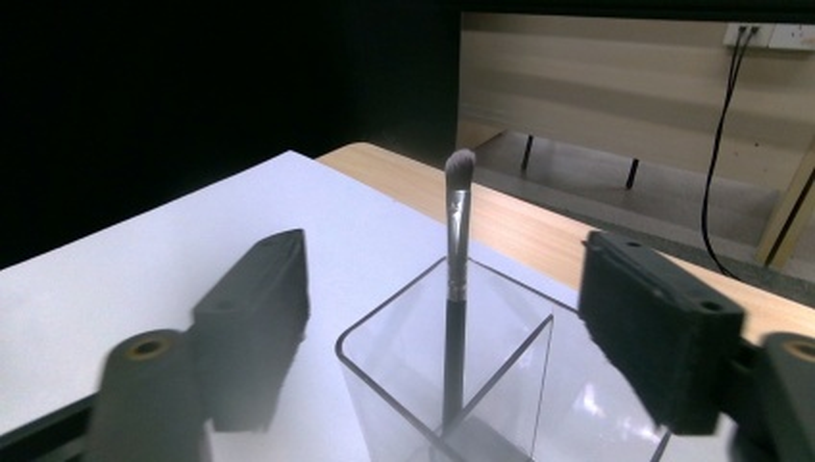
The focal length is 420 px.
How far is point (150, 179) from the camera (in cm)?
65.5
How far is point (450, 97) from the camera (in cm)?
122.3
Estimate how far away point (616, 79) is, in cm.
119.3
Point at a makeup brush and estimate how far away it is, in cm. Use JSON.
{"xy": [460, 166], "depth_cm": 13.9}
